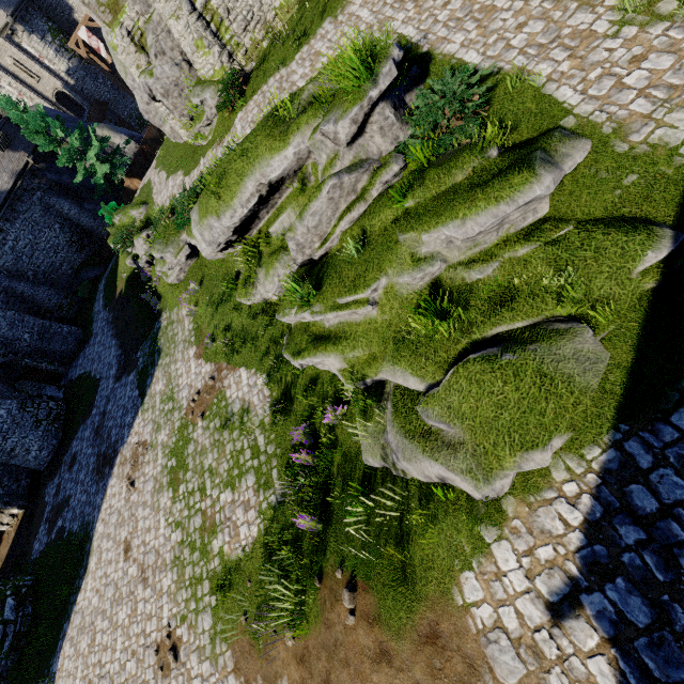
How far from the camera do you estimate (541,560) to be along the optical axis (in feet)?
14.4

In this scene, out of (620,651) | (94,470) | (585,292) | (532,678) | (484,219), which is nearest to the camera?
(620,651)

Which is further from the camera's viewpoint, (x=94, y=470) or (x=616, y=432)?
(x=94, y=470)

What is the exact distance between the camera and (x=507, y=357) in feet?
16.3

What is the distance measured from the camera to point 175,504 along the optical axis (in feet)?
41.2

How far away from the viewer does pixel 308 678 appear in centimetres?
684

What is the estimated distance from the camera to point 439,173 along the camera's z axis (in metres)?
6.52

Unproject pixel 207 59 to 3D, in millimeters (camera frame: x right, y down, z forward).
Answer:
(-5984, -12612, 15258)

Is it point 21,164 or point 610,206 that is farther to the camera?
point 21,164

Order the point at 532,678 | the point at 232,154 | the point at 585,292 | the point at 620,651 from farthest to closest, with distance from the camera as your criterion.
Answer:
1. the point at 232,154
2. the point at 585,292
3. the point at 532,678
4. the point at 620,651

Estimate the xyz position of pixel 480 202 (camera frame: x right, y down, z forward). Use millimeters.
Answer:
(2232, -2249, 5516)

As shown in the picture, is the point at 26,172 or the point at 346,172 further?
the point at 26,172

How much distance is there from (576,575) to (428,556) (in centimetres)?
201

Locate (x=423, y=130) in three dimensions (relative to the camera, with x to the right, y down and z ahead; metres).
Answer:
(1.69, -4.36, 7.06)

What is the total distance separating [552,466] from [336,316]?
4661 millimetres

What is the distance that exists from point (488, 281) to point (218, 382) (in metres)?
11.1

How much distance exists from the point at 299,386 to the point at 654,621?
8.74m

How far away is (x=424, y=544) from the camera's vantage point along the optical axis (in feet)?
18.0

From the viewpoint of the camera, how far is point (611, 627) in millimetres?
3814

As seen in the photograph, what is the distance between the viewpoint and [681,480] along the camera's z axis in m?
3.89

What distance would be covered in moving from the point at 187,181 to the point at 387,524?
62.4ft

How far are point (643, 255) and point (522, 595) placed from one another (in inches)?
188

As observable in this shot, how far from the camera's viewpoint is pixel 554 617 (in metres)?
4.14
